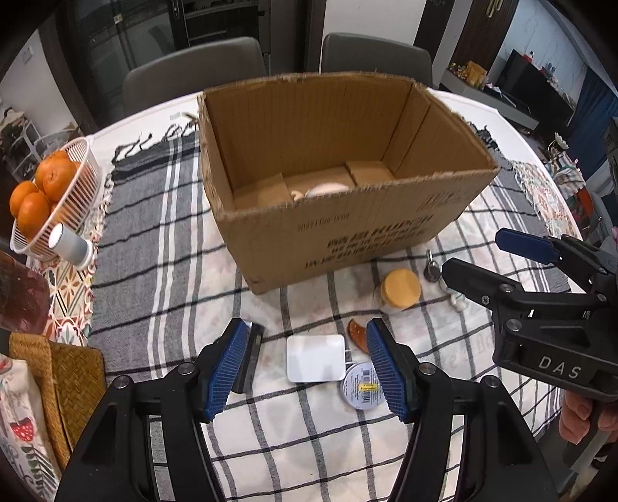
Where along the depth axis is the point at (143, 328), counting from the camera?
0.219m.
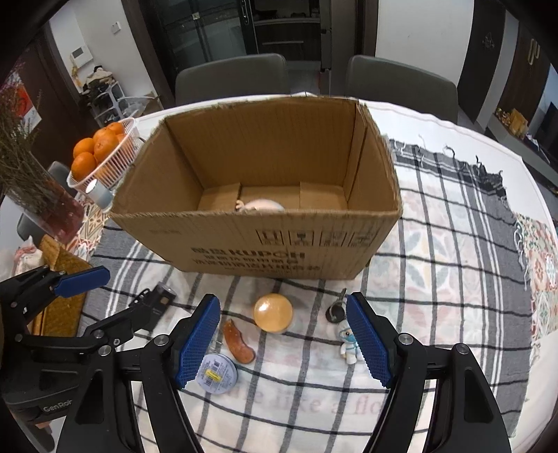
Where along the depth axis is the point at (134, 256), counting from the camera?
0.295m.
